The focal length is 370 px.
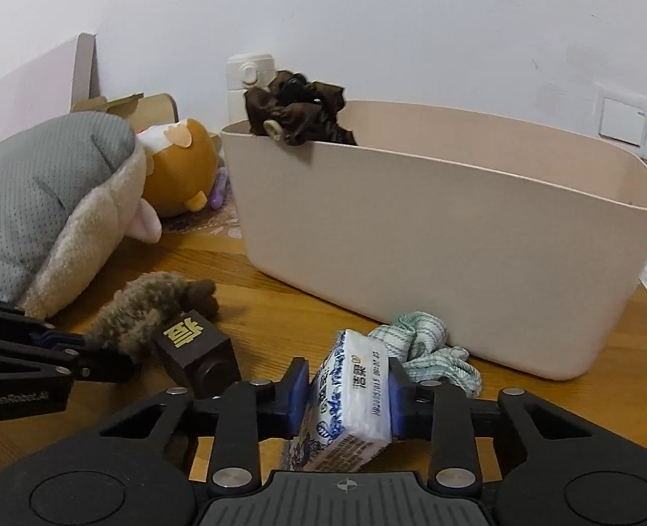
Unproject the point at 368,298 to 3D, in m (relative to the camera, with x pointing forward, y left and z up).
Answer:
(0.237, -0.028, -0.022)

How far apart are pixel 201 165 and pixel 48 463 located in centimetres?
40.5

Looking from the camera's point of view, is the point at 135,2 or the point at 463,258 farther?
the point at 135,2

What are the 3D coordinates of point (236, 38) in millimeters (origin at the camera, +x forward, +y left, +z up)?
(467, 128, 323)

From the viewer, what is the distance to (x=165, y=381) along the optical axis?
0.216 meters

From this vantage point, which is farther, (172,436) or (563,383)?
(563,383)

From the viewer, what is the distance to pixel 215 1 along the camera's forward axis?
443 mm

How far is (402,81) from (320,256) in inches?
12.66

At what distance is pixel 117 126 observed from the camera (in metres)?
0.312

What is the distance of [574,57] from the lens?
350mm

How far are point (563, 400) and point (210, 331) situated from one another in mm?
211

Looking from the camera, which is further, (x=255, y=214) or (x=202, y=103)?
(x=202, y=103)

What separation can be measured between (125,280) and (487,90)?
1.530 ft

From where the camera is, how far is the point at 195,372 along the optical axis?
19.2cm

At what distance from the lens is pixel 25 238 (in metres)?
0.224

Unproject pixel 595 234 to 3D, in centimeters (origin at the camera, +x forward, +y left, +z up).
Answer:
(13.1, -11.5, 1.4)

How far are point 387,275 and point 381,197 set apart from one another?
0.049 m

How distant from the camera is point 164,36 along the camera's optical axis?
1.600ft

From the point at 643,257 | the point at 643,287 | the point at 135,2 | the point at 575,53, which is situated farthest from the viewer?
the point at 135,2

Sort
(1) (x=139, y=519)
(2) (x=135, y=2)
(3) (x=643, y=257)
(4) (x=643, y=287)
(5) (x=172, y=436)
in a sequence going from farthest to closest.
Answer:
1. (2) (x=135, y=2)
2. (4) (x=643, y=287)
3. (3) (x=643, y=257)
4. (5) (x=172, y=436)
5. (1) (x=139, y=519)

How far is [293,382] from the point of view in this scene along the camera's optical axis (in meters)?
0.107

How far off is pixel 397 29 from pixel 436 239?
1.207 ft

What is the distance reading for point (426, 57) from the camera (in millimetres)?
417
